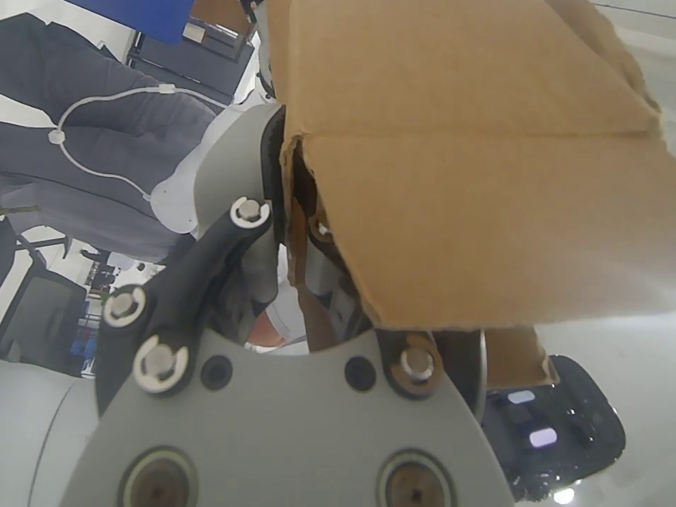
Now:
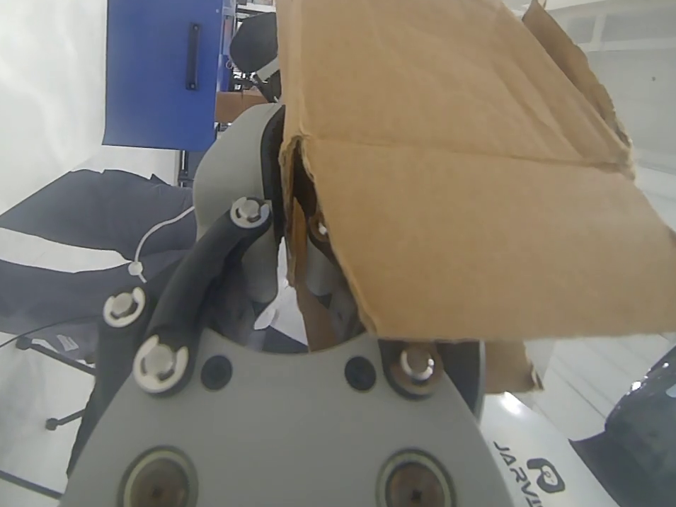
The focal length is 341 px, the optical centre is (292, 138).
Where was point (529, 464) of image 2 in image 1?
hidden
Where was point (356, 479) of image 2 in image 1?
on the gripper
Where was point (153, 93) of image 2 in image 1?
out of view
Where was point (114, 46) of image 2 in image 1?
out of view
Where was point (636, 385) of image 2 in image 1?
hidden
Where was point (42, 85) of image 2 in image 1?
out of view
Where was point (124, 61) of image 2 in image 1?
out of view
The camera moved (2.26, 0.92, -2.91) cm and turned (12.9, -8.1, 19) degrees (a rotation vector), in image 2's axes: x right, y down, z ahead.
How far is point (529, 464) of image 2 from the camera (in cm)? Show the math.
Same point in image 1: hidden, so can't triangulate
Depth by eye ≈ 28.5 cm
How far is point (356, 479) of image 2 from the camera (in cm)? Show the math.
Same point in image 1: it moves with the camera, so can't triangulate
Depth by eye ≈ 4.7 cm
